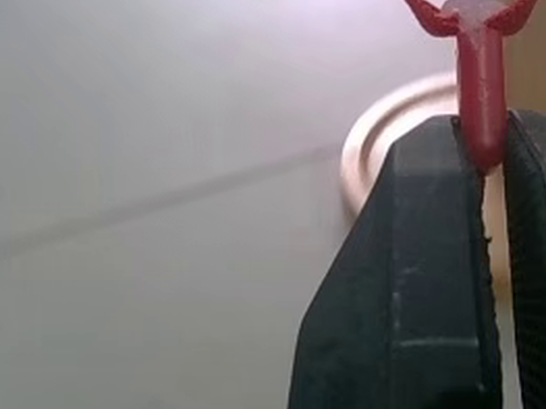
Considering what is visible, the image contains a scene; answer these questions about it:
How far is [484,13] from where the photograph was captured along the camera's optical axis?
98 millimetres

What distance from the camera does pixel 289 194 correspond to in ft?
1.025

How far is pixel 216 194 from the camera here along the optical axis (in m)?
0.317

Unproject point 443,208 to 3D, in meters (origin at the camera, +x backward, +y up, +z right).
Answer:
(-0.073, 0.000, 0.015)

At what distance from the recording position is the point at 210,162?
0.335 metres

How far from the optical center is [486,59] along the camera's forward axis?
0.306 ft

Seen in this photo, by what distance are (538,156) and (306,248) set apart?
8.14 inches

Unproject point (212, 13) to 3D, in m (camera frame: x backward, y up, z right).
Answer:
(-0.468, 0.109, -0.034)

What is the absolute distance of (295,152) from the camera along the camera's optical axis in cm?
33.4

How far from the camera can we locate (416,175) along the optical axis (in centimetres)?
7.9

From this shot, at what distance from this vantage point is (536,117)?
3.53 inches

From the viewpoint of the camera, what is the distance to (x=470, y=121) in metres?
0.091

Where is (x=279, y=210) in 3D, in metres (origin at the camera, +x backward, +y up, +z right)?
(-0.305, -0.002, 0.003)
